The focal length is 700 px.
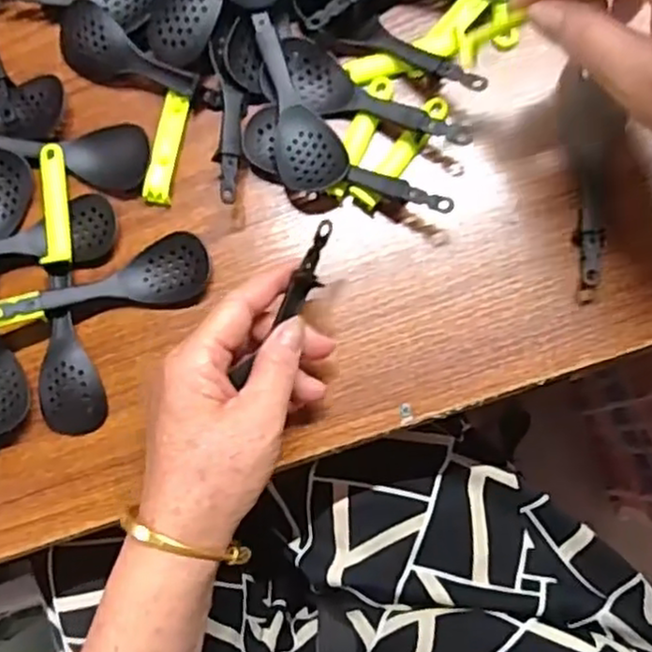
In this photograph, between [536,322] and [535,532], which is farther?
[535,532]

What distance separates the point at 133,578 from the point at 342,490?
17.9cm

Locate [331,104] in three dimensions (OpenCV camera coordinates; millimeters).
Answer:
(2, -127, 431)

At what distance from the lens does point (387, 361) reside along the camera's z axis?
0.408 meters

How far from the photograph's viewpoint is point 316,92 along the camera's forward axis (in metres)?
0.439

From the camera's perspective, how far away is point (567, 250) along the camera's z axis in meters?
0.413

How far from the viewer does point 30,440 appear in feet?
1.358

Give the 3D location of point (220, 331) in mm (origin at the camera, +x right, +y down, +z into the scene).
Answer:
(-52, 4, 344)

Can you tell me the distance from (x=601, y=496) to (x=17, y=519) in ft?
2.905

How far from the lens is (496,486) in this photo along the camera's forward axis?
474 millimetres

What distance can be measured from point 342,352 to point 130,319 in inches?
5.15

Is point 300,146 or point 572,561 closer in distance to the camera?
point 300,146

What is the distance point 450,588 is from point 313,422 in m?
0.142

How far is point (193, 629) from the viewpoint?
1.065 feet

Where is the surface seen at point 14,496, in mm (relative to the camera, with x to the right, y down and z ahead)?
(-190, 104, 409)

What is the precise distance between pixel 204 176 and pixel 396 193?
118 millimetres

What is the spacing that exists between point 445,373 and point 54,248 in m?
0.245

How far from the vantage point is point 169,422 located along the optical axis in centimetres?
32.8

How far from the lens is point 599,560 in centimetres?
48.7

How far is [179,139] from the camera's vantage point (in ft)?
1.444
